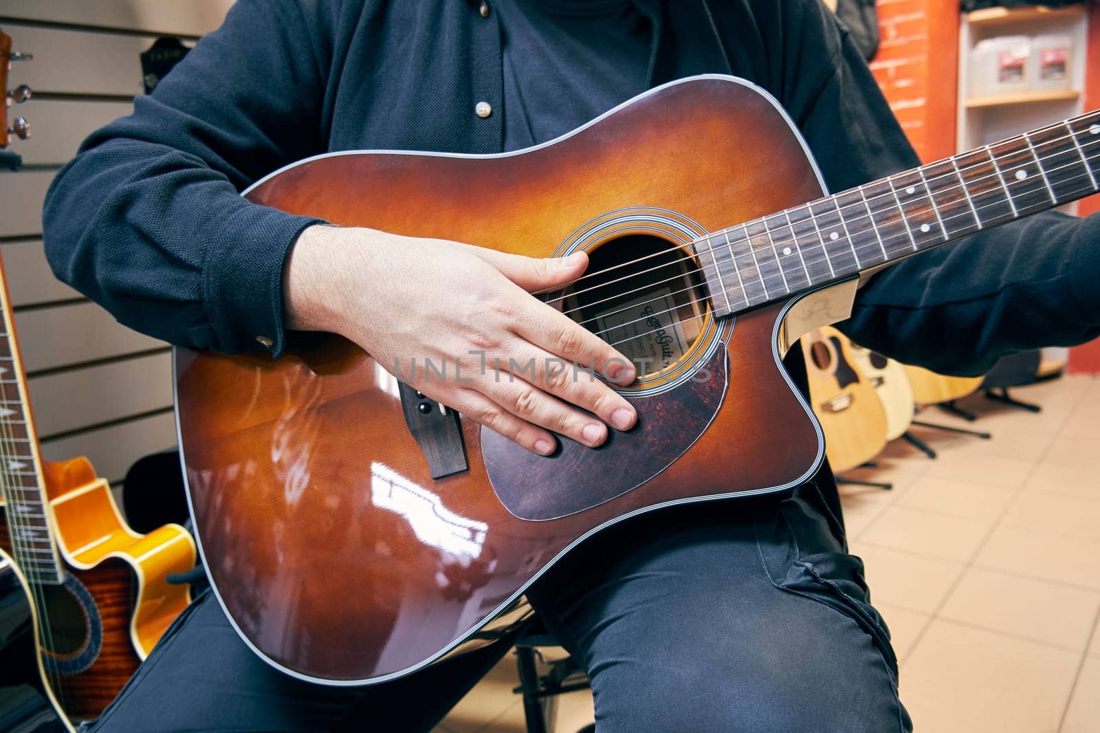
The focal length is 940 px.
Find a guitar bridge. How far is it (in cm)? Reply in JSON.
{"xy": [434, 432], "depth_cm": 65.3}
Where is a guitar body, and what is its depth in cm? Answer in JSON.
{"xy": [505, 518], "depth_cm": 62.8}
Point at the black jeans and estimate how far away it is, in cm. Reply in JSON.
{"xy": [626, 630], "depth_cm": 60.1}
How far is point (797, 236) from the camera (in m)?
0.637
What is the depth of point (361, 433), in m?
0.661
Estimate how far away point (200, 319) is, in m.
0.670
